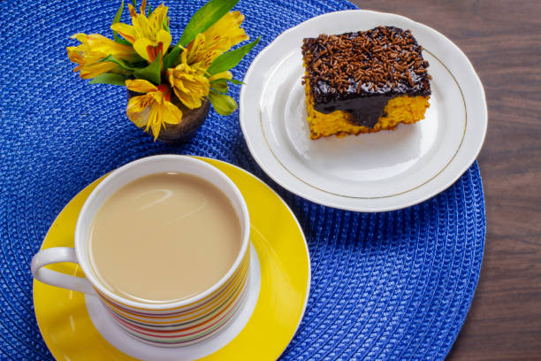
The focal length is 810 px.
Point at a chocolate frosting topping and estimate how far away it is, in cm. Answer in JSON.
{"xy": [364, 71], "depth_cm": 58.5}
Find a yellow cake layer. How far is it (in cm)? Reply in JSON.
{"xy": [346, 127], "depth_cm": 60.2}
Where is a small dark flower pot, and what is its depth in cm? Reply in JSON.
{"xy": [184, 125], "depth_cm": 54.2}
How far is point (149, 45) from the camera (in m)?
0.49
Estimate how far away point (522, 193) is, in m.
0.60
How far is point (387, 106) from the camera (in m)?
0.60
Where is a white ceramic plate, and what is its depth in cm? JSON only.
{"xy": [363, 155], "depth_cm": 59.4}
